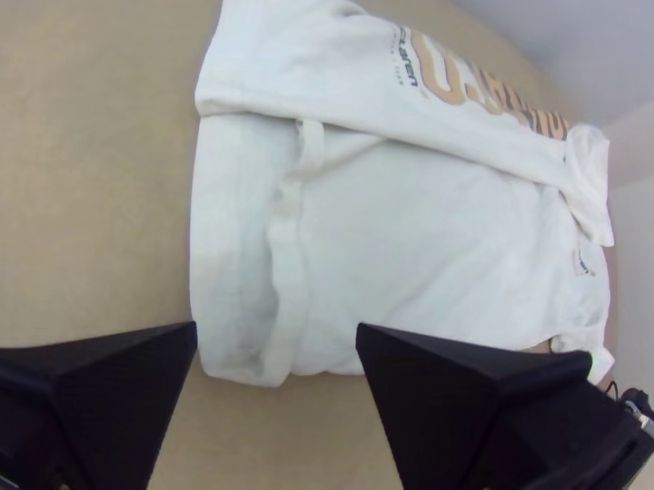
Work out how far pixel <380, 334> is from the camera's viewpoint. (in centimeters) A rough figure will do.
Roughly 9 cm from the viewpoint.
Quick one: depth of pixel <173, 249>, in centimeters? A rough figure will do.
Roughly 16 cm.
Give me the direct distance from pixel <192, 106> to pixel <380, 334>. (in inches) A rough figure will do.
7 in or so.
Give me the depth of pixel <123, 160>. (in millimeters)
About 152 mm.
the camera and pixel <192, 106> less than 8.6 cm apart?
nope
